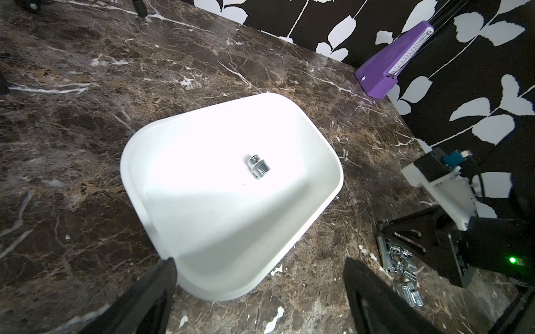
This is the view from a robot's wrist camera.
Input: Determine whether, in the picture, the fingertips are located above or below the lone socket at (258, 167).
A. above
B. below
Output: B. below
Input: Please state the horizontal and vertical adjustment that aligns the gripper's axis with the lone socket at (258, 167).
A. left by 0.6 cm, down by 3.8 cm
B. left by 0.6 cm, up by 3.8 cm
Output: A. left by 0.6 cm, down by 3.8 cm
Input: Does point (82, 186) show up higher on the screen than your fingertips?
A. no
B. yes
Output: B. yes
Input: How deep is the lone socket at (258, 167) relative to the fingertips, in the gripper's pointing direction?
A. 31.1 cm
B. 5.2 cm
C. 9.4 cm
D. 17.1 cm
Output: D. 17.1 cm
